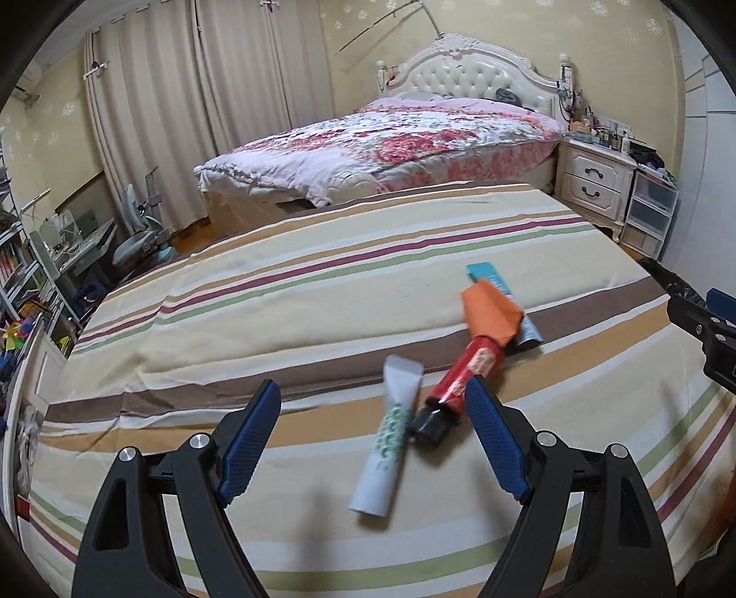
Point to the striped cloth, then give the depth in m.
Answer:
(322, 285), 0.250 m

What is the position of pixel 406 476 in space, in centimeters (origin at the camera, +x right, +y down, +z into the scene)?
(1.8, 8.6, 12.7)

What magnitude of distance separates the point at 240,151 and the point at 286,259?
1321 mm

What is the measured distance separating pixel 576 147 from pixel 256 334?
1903 mm

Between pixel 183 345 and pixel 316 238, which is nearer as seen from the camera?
pixel 183 345

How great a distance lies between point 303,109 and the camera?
94.02 inches

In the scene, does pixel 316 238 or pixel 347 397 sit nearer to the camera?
pixel 347 397

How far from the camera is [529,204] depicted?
0.318 m

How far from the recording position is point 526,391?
0.149 meters

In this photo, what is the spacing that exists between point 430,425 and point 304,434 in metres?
0.074

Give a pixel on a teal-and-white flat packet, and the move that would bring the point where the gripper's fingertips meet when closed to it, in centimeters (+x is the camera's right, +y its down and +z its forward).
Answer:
(499, 290), offset (9.1, -4.9, 5.7)

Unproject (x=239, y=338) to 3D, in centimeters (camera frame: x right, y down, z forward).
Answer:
(-11.0, 2.4, 21.6)

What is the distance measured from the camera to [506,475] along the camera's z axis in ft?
0.224

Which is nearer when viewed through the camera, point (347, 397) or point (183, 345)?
point (347, 397)

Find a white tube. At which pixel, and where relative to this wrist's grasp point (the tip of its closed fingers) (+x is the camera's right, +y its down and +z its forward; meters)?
(388, 437), offset (0.008, 0.030, 0.002)

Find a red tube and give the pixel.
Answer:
[465,377]

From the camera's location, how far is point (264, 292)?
256 mm

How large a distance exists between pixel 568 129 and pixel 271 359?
2.263 meters

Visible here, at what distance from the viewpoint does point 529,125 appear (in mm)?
1046

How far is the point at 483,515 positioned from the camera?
10.4 centimetres

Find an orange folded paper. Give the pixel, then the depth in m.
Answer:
[489,317], 0.174 m

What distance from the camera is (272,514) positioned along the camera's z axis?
0.115 m
